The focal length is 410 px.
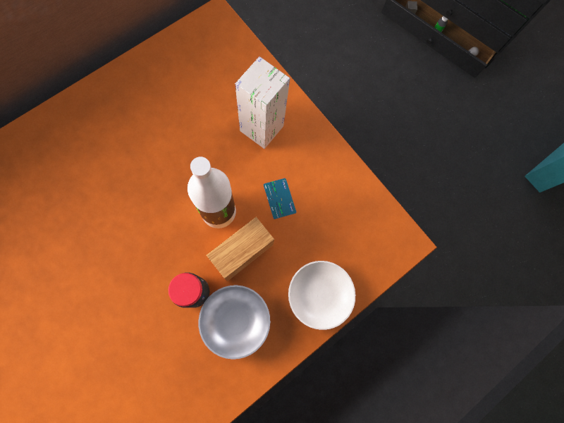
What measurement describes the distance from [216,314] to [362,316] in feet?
3.48

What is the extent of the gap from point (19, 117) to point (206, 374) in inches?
28.08

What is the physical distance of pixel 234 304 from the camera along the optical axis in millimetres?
869

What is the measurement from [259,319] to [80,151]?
1.803ft

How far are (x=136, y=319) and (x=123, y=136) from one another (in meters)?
0.41

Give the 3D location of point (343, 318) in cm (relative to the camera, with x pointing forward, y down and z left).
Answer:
(85.4, 22.1, -12.8)

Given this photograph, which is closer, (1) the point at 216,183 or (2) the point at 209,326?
(1) the point at 216,183

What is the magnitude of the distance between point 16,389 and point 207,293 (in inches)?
16.37

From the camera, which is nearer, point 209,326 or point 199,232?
point 209,326

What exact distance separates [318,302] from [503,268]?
134.3 centimetres

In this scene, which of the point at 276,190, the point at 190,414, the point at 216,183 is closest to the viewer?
the point at 216,183

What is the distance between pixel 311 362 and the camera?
5.643 ft

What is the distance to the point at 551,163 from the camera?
1783 millimetres

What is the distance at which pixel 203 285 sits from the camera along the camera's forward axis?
78.2 centimetres

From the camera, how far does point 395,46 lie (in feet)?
6.86

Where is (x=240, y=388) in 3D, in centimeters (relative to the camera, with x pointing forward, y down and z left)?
(83.6, 36.0, 8.4)

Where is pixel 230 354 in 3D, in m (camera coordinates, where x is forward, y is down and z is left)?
(0.820, 0.285, 0.102)

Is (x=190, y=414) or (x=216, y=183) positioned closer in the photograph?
(x=216, y=183)

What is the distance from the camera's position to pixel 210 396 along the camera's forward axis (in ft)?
2.72

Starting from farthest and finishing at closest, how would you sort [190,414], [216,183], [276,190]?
[276,190], [190,414], [216,183]

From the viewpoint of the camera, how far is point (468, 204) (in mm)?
1919

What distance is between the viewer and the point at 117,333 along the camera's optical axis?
84.7 centimetres

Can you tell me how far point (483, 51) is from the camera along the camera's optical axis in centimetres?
209.9
